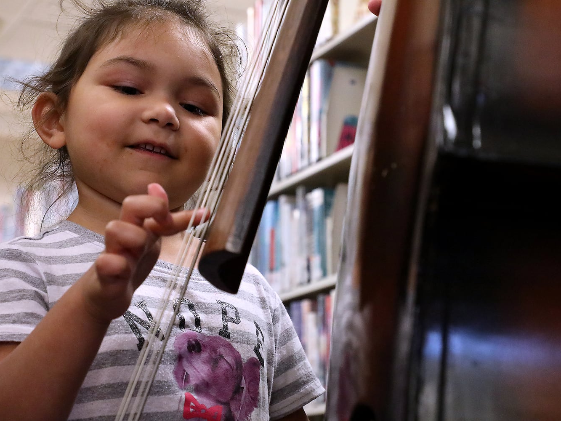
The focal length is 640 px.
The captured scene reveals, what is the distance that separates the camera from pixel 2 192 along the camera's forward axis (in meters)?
3.89

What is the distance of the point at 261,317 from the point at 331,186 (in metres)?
1.13

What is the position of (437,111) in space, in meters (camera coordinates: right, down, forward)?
(0.07, -0.05, 0.31)

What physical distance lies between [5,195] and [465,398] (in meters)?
4.04

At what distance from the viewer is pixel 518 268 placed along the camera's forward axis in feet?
1.04

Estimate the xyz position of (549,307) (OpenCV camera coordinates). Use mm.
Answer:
(132, 48, 316)

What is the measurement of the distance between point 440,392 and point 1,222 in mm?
3627

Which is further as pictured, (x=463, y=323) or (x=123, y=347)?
(x=123, y=347)

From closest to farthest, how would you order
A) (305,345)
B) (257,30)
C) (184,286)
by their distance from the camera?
(184,286)
(305,345)
(257,30)

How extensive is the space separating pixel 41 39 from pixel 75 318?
2606 mm

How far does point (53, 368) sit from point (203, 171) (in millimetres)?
361

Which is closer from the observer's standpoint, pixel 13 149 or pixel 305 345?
pixel 305 345

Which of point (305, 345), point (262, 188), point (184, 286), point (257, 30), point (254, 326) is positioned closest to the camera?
point (262, 188)

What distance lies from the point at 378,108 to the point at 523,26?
0.08 meters

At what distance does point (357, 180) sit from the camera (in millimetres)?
351

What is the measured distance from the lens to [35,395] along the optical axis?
0.51 m

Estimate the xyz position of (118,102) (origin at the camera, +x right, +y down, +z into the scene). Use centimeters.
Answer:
(-19, -13, 76)

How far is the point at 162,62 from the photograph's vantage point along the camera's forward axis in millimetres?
784

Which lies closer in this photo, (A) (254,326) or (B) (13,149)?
(A) (254,326)

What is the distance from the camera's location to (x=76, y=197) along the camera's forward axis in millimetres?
1192

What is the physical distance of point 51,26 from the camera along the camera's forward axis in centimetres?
262

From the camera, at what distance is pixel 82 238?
0.76 m

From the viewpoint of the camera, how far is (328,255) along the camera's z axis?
172cm
